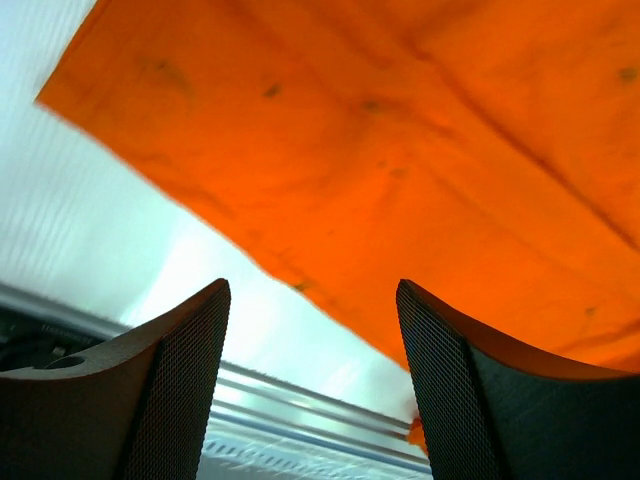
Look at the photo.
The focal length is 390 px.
- Which is at less depth: the point at column 145, row 97 or the point at column 134, row 428?
= point at column 134, row 428
- The point at column 107, row 405 is how far from the camera in cm? Just the number.
= 6.4
- What is the distance between the camera and the point at column 502, row 292 in cm? Just the number.
= 29.9
- Determine whether the point at column 42, row 84 or the point at column 419, row 403 is closer to the camera.
= point at column 419, row 403
- what is distance between the point at column 42, row 84 and the point at column 419, row 403
Use cm. Just the number.
= 21.7
- Depth to the point at column 336, row 50, please. Use cm. Just the number.
= 18.4
- Between the point at column 336, row 50 and the point at column 145, row 97, what's the distance in cm? Just the number.
= 9.7
